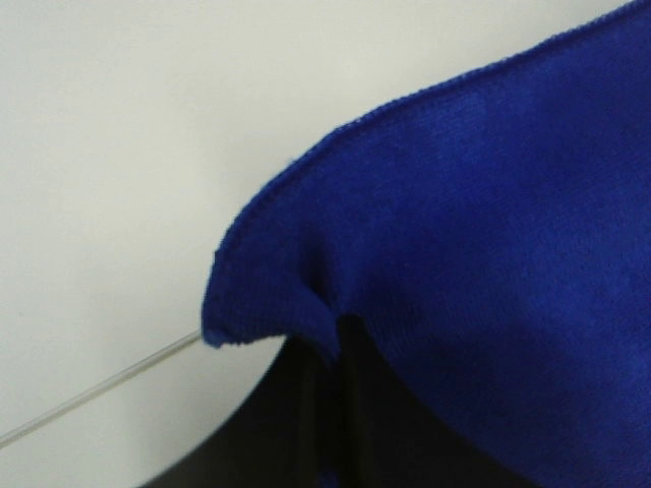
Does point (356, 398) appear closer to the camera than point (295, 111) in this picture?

Yes.

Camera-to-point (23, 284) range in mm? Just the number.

226

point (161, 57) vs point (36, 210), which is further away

point (161, 57)

